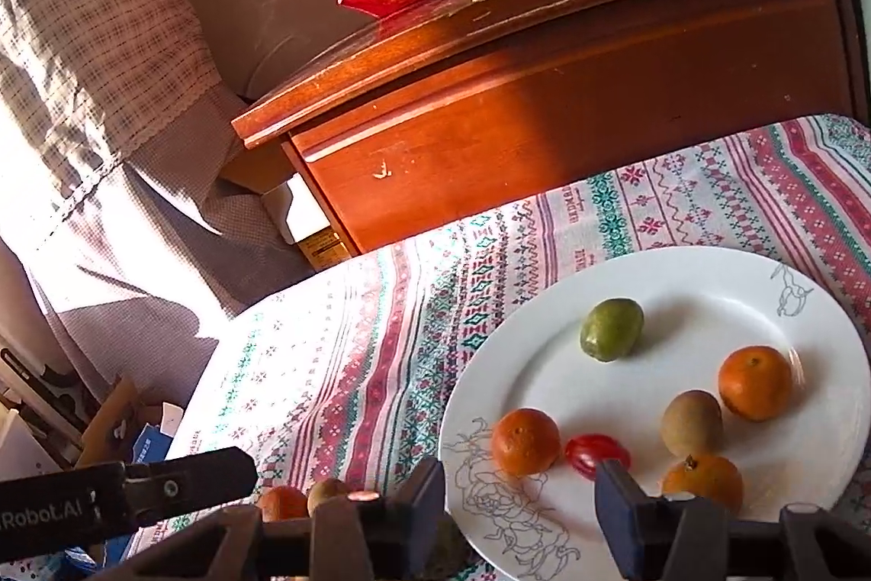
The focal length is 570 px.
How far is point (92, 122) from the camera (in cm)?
45.4
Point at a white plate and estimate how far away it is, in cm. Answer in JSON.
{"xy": [706, 301], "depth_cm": 28.8}
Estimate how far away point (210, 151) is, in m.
0.576
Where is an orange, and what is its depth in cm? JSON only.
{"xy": [757, 377], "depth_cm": 21.7}
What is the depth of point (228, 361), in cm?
45.0
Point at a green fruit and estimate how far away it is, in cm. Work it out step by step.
Position in the image: (613, 325)
Edge pixels: (601, 361), (621, 299)
Apparent size = √((621 − 601)² + (361 − 299)²) = 65 px
Actual size ≈ 3.2 cm
Distance from the camera = focal length × actual size / apparent size = 570 × 3.2 / 65 = 28.1 cm
